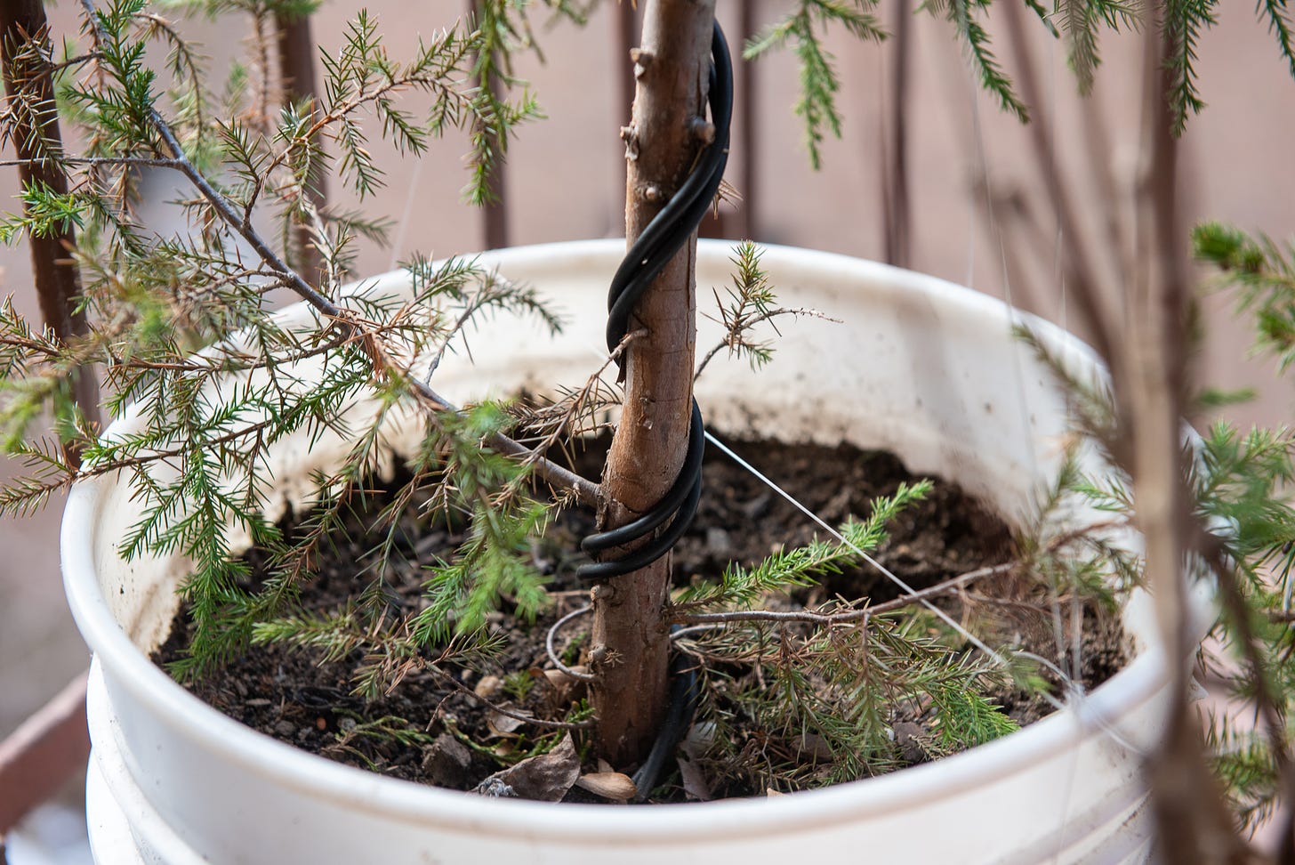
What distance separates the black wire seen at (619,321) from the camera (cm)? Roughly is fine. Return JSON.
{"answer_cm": 52}
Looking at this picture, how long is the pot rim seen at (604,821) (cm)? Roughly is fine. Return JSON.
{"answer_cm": 27}
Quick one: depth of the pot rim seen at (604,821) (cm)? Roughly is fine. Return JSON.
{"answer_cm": 43}
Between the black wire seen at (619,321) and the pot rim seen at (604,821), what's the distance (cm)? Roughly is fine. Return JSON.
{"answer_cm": 16}
